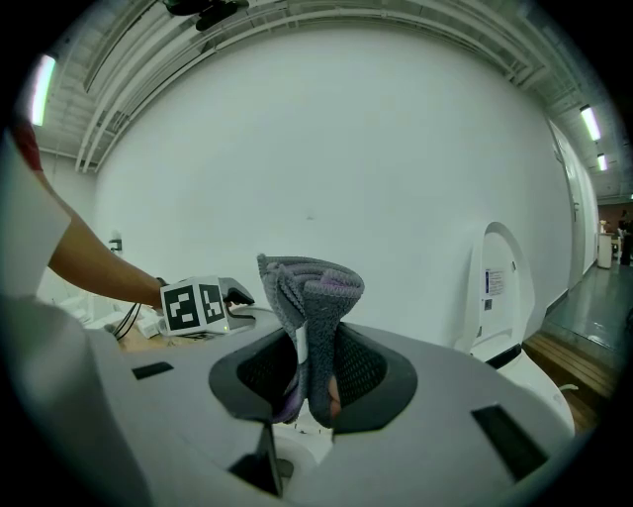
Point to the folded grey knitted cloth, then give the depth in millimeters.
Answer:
(312, 297), 88 millimeters

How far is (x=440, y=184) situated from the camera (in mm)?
444

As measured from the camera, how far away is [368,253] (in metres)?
0.491

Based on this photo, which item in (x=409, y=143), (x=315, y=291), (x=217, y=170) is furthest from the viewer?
(x=217, y=170)

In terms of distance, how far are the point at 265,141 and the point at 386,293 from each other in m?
0.746

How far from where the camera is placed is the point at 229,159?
522mm

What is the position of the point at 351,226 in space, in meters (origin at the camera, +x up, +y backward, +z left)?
(0.082, -0.492, -0.117)

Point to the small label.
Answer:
(492, 283)

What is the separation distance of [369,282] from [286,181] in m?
0.465

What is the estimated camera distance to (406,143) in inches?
17.63

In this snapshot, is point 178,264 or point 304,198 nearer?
point 304,198

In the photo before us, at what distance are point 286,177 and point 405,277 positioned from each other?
55.8 cm

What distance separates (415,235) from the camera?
469mm

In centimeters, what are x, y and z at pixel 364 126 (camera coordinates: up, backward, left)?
(47.7, -46.0, -18.2)

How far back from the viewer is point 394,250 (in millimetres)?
481

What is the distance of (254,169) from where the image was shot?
51.3 centimetres

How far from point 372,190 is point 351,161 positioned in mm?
128

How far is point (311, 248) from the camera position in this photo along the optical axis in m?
0.510

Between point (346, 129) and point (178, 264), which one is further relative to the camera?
point (178, 264)
